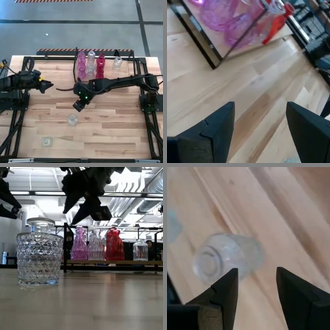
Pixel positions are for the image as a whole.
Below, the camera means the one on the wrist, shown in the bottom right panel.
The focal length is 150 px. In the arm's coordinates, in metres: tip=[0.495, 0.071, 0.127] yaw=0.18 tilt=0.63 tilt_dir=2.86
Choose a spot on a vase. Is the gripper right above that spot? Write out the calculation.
Vase: pixel (227, 257)
Going straight down, the gripper lands at: (297, 254)
Error right in the picture ≈ -0.057 m
Error up in the picture ≈ 0.002 m
Picture right, in the arm's axes = (cos(yaw), sin(yaw)) = (cos(0.18), sin(0.18)) = (0.984, 0.179)
Picture up, in the arm's axes = (-sin(yaw), cos(yaw)) = (-0.179, 0.984)
Move = error right × picture right + error up × picture up = -0.057 × (0.984, 0.179) + 0.002 × (-0.179, 0.984) = (-0.056, -0.008) m
New position = tip + move = (0.495, 0.071) + (-0.056, -0.008) = (0.439, 0.063) m
Distance to move = √((-0.056)² + (-0.008)²) = 0.057 m
Lined up (within 0.02 m)? 0.057 ≥ 0.02, so no
